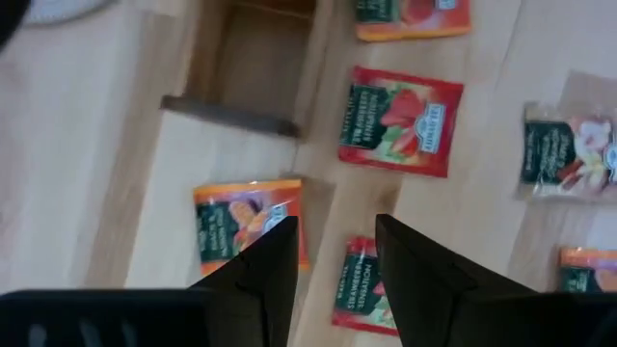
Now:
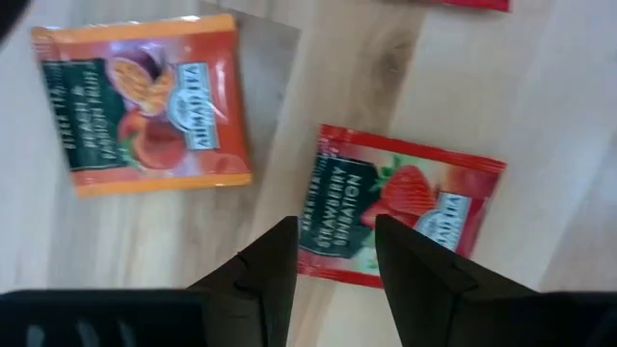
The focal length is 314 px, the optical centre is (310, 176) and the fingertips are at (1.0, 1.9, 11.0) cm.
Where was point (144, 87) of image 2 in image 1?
[250, 217]
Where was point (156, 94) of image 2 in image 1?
[257, 221]
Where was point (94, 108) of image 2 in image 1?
[220, 228]
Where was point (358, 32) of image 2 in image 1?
[367, 185]
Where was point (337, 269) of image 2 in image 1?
[359, 322]
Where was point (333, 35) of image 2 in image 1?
[353, 187]
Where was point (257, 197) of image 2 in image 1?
[310, 280]
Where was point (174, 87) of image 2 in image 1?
[267, 217]
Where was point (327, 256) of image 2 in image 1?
[353, 314]
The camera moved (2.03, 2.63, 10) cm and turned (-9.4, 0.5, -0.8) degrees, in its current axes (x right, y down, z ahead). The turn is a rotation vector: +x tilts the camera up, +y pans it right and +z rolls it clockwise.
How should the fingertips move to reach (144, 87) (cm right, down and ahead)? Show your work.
Same point in image 1: (250, 217)
Lens distortion: small
Without the rotation = (250, 217) rotated by (9.4, -0.5, 0.8) degrees = (247, 164)
Parallax in x = 247 - 144 = 103 px
Pixels from centre = 247 - 310 = -63 px
Depth = (focal length * move right - pixels from centre * move ahead) / parallax = (314 * 2.03 - (-63) * 10) / 103 = (637.42 - (-630)) / 103 = 1267.42 / 103 = 12.3 cm
Right of the camera = (x - centre x) * depth / focal length = (144 - 310) * 12.3 / 314 = -6.5 cm
Down from the camera = (y - centre y) * depth / focal length = (87 - 176) * 12.3 / 314 = -3.5 cm
Offset = (right, down, depth) - fingertips = (-6.5, -3.5, 12.3) - (1.0, 1.9, 11.0) = (-7.5, -5.4, 1.3) cm
Between the fingers? no
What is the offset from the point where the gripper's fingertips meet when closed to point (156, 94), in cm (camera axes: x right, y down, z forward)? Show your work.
Same point in image 1: (257, 221)
Lens distortion: small
Without the rotation = (257, 221) rotated by (9.4, -0.5, 0.8) degrees = (254, 168)
Parallax in x = 254 - 156 = 98 px
Pixels from centre = 254 - 310 = -56 px
Depth = (focal length * move right - pixels from centre * move ahead) / parallax = (314 * 2.03 - (-56) * 10) / 98 = (637.42 - (-560)) / 98 = 1197.42 / 98 = 12.2 cm
Right of the camera = (x - centre x) * depth / focal length = (156 - 310) * 12.2 / 314 = -6.0 cm
Down from the camera = (y - centre y) * depth / focal length = (94 - 176) * 12.2 / 314 = -3.2 cm
Offset = (right, down, depth) - fingertips = (-6.0, -3.2, 12.2) - (1.0, 1.9, 11.0) = (-7.0, -5.1, 1.2) cm
Between the fingers? no
